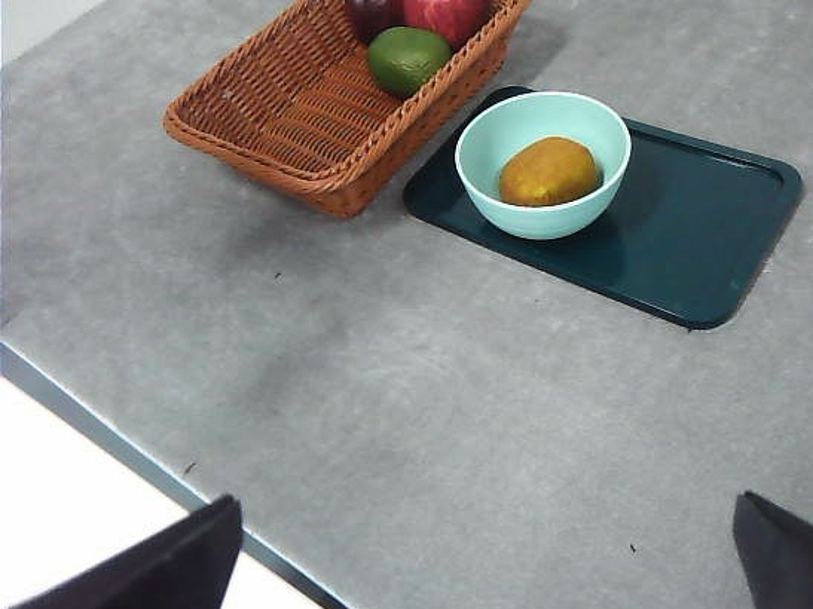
Is the tan fruit closer to the image's left edge than to its right edge? -> no
Starting at the green fruit at <406, 58> and applying the offset to the tan fruit twice, on which side of the tan fruit do you land, left or right? -> right
If the frame stays fixed, which way must the picture move to put the dark rectangular plate at <699, 222> in the centre, right or left? -> left
